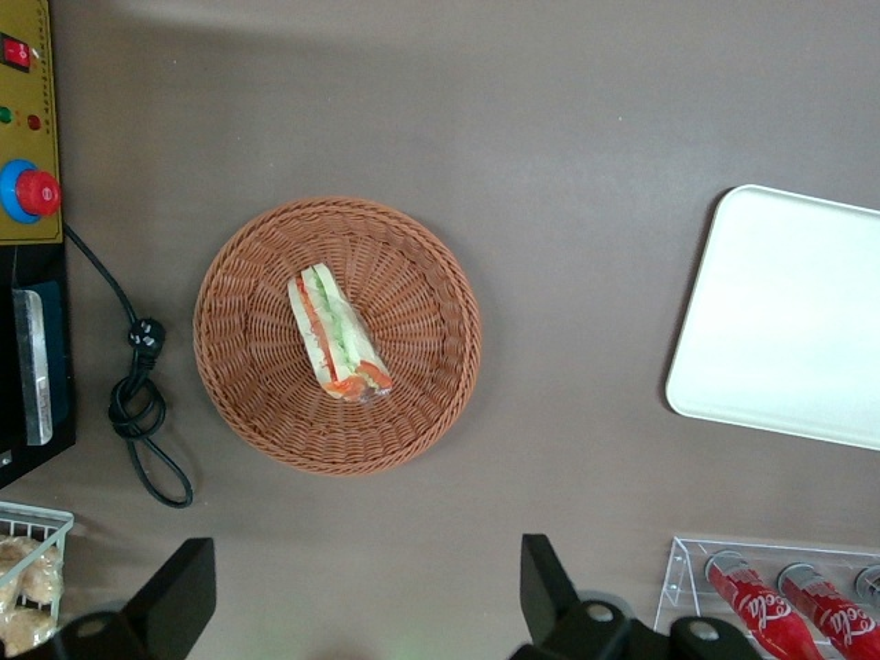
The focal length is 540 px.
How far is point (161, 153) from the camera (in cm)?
55.4
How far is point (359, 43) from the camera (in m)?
0.536
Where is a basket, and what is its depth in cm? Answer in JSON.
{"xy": [425, 399], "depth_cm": 58.8}
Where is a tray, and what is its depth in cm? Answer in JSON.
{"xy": [789, 316], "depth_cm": 60.1}
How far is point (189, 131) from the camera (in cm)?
55.0
